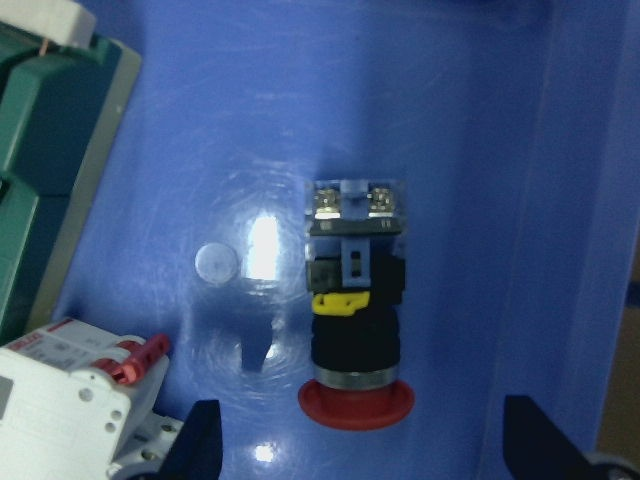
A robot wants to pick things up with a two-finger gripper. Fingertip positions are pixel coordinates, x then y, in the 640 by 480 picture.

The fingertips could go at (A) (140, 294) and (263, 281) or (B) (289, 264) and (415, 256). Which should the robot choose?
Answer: B

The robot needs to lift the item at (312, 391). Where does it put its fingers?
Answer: [[276, 292], [427, 293]]

